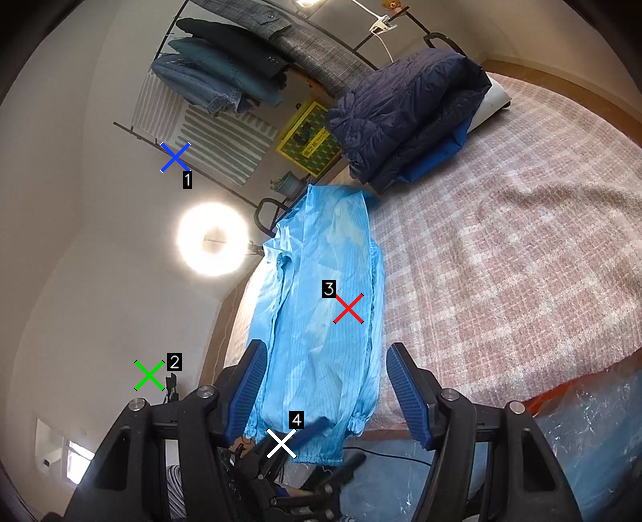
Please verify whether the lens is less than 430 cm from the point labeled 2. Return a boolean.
true
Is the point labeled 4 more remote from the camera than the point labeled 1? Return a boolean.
false
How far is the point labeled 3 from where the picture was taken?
I'd estimate 30.8 cm.
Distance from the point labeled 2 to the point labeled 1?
I'd say 219.5 cm.
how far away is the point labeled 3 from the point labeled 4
approx 18.2 cm
